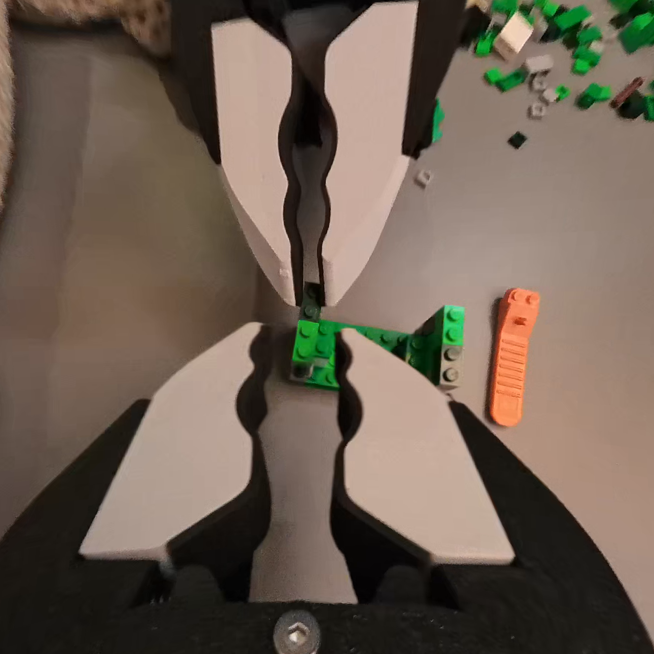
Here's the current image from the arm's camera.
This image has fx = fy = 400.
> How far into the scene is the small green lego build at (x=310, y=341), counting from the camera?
approx. 14.9 cm
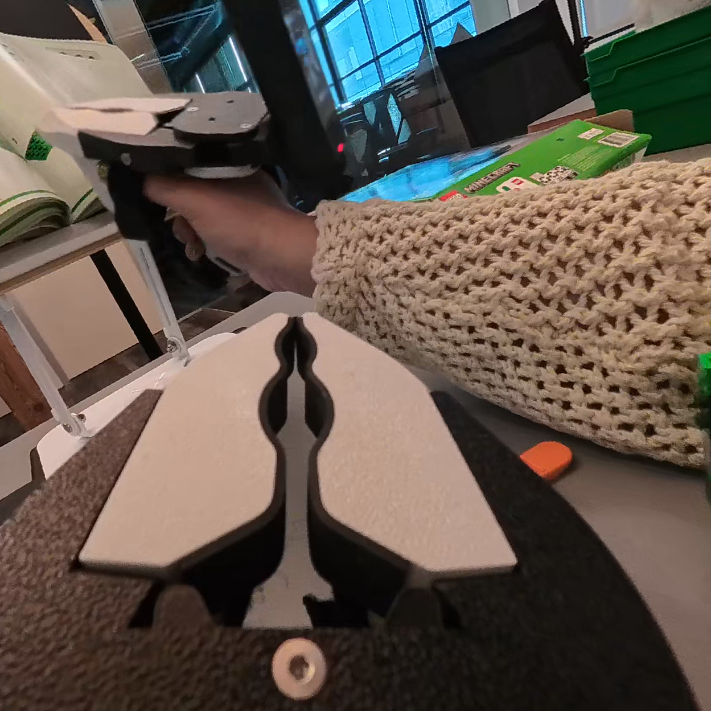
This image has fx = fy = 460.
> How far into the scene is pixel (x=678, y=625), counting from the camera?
approx. 14.5 cm
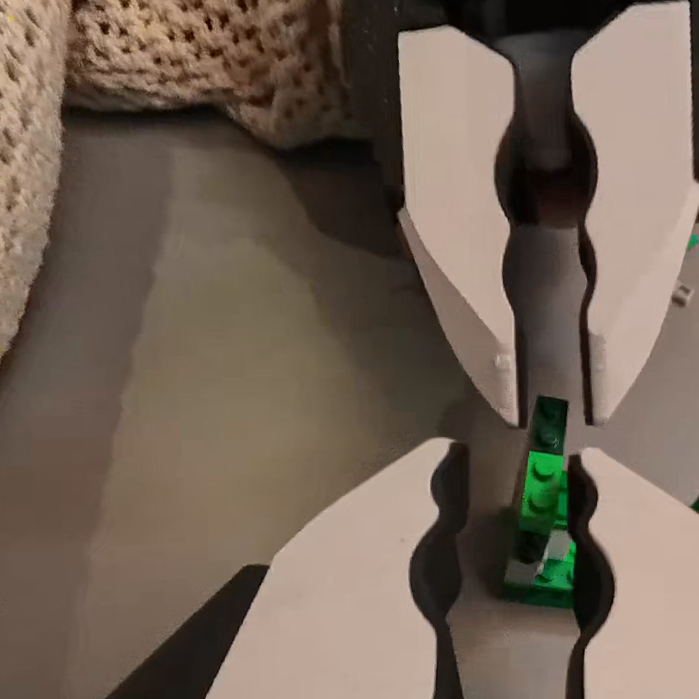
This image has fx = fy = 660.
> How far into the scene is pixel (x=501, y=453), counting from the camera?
approx. 21.1 cm
